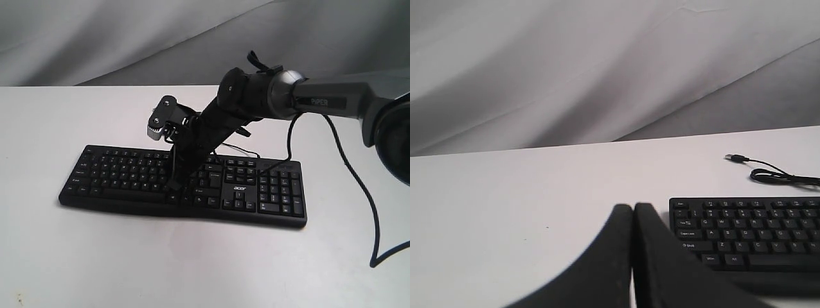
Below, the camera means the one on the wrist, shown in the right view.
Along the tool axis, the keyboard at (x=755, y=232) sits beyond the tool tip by 219 mm.
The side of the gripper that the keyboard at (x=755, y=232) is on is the right.
